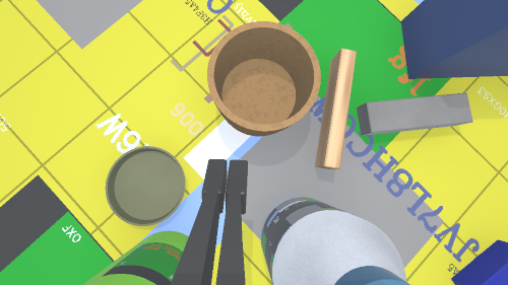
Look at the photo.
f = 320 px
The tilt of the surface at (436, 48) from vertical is 0 deg.
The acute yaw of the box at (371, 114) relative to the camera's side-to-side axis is 6 deg.
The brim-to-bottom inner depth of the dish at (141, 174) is 0.8 cm.
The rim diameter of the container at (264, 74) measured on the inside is 5.9 cm.
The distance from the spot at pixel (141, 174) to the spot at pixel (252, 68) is 11.0 cm.
